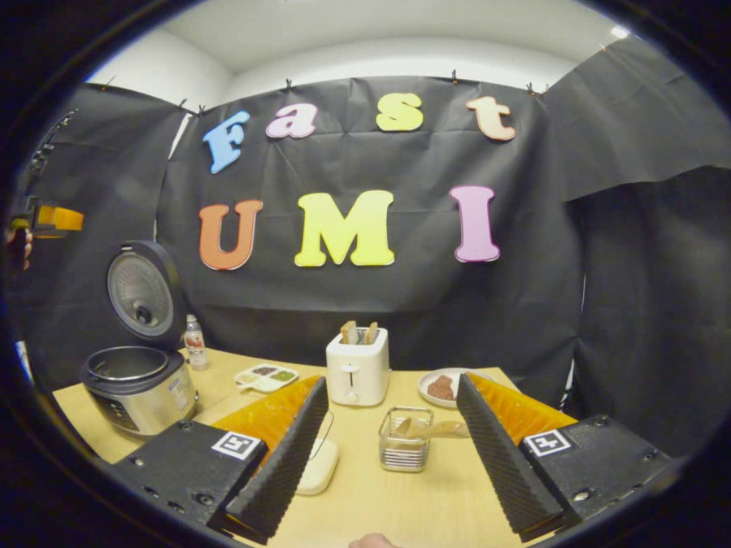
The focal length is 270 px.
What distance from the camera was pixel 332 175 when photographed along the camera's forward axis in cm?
95.9

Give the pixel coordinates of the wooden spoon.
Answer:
[437, 429]

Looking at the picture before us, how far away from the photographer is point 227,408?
477 mm

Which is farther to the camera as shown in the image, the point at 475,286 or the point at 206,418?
the point at 475,286

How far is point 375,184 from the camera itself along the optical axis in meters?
0.944

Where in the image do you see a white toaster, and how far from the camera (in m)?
[358, 370], 0.559 m

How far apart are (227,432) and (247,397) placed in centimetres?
61.3

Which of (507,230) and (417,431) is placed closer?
(417,431)

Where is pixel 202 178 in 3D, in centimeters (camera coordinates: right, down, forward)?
(-78.6, -50.8, 98.4)

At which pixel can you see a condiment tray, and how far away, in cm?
(265, 375), 69.4 cm

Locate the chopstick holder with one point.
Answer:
(402, 445)

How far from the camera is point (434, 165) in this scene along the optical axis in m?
0.906

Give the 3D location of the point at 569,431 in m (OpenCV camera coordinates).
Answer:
(0.075, 0.068, 0.057)

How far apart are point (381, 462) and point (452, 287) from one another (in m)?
0.692

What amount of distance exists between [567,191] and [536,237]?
0.906 feet

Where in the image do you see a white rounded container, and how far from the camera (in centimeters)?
(319, 466), 29.6 centimeters

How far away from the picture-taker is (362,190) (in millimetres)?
949

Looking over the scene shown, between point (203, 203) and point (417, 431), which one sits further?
point (203, 203)

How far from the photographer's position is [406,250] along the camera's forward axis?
91.4 cm

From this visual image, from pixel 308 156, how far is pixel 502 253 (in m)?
0.881

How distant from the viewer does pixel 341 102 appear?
0.965 metres

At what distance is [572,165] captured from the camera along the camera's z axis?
2.309 ft
